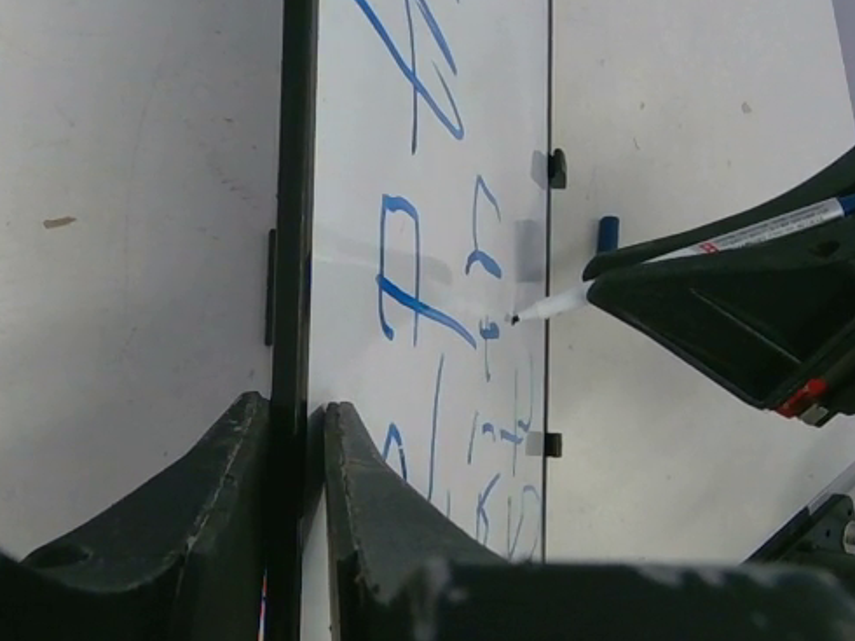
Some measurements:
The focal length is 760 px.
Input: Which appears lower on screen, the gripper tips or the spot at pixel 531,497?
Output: the spot at pixel 531,497
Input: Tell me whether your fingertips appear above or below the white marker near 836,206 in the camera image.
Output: below
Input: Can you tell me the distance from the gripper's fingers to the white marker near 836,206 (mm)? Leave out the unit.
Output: 235
